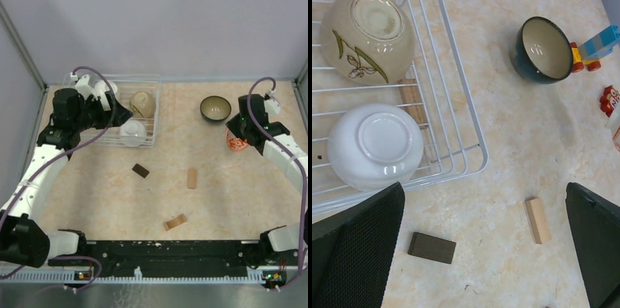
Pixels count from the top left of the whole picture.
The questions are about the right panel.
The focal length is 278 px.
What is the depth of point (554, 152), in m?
0.54
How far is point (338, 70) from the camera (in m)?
0.34
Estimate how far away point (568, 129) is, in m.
0.58
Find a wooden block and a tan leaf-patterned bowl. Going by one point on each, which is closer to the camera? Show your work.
Wooden block: pixel (411, 99), depth ≈ 40.0 cm
Tan leaf-patterned bowl: pixel (369, 38), depth ≈ 31.1 cm
Depths: 31.1 < 40.0
Closer: tan leaf-patterned bowl
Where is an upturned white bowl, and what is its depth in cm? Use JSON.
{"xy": [375, 144], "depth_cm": 30.0}
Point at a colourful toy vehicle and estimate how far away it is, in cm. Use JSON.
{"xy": [597, 45], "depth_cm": 56.7}
